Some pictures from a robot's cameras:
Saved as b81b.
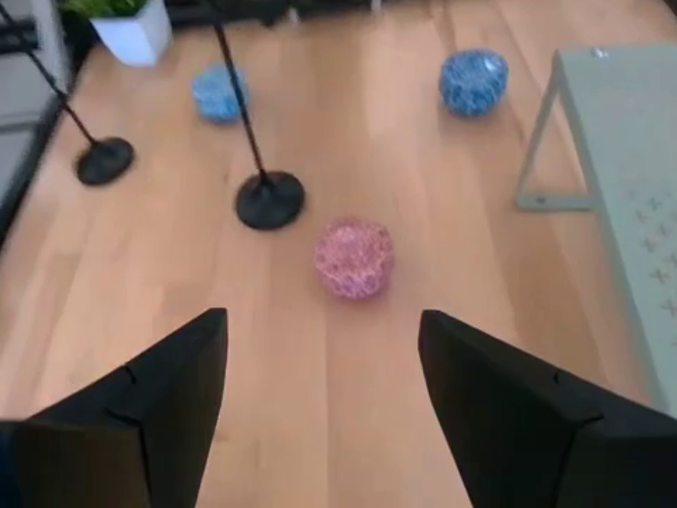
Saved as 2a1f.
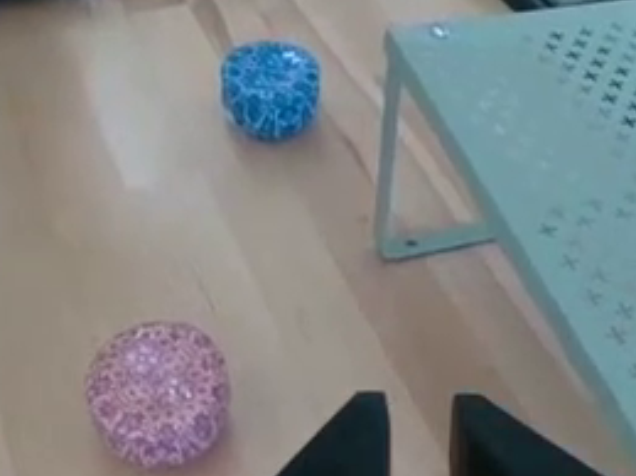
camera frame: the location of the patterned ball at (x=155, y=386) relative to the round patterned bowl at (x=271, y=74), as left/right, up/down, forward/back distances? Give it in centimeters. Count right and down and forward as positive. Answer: -4, 18, -15
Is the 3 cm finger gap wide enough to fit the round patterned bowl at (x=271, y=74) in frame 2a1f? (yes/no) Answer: no
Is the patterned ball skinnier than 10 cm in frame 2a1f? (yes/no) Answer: yes
